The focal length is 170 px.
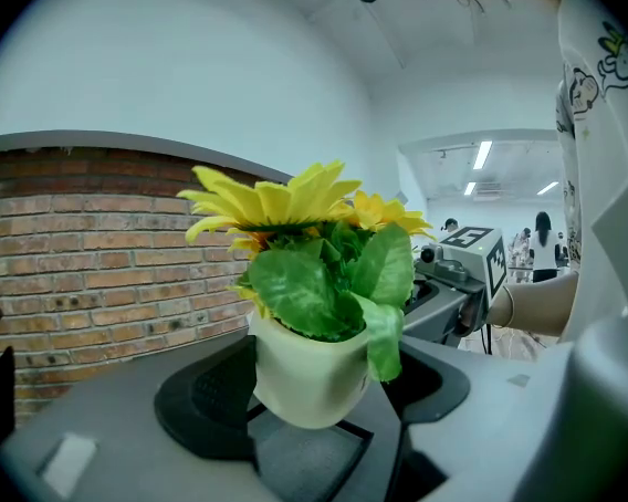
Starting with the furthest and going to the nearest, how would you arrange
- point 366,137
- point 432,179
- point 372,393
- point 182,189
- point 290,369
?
point 432,179 > point 366,137 > point 182,189 > point 372,393 > point 290,369

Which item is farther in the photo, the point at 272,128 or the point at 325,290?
the point at 272,128

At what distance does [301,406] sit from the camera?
0.224ft

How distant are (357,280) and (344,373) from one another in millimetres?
45

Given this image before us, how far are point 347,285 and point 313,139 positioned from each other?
934 millimetres

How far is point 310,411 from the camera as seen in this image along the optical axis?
6.9cm

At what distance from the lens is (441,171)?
327.8 cm

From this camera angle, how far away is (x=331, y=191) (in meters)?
0.07

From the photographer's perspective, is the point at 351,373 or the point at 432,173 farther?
the point at 432,173

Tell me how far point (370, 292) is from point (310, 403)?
0.217 ft

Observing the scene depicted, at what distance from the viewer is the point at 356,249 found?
0.09m

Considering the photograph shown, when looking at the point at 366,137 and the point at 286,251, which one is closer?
the point at 286,251

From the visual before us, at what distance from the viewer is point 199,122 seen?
1.284 ft

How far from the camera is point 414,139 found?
1.29 m

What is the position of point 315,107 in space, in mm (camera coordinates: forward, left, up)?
(804, -6, 830)

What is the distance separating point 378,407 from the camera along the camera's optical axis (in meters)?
0.27

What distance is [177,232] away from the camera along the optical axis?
47.7cm

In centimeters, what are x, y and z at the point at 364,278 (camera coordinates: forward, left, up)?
(7.8, -2.4, -1.3)

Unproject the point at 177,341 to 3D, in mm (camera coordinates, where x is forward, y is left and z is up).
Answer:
(451, 489, -315)

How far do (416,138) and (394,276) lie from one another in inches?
73.60

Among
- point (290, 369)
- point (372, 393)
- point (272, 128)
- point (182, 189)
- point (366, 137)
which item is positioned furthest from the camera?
point (366, 137)

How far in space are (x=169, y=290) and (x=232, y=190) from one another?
2.036 ft

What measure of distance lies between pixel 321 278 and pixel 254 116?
747 mm
